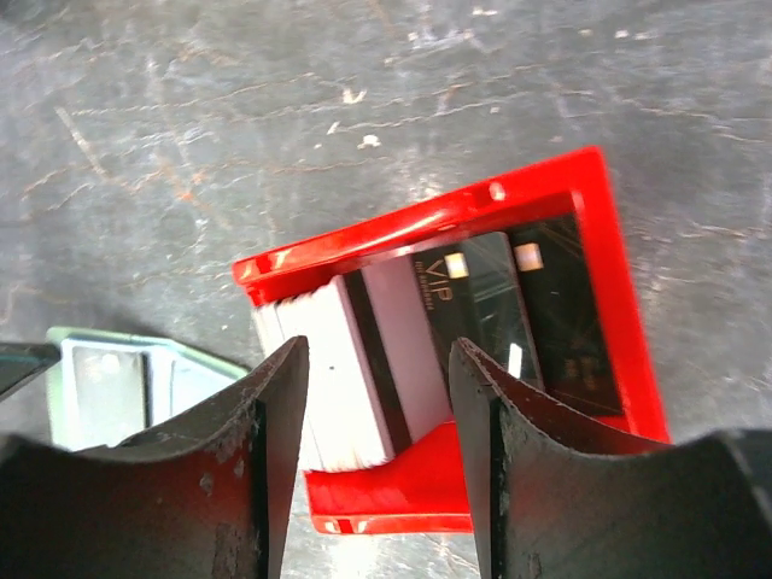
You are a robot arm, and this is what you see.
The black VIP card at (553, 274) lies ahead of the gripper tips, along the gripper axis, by 5 centimeters.
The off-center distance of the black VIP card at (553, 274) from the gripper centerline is 7 centimeters to the right.
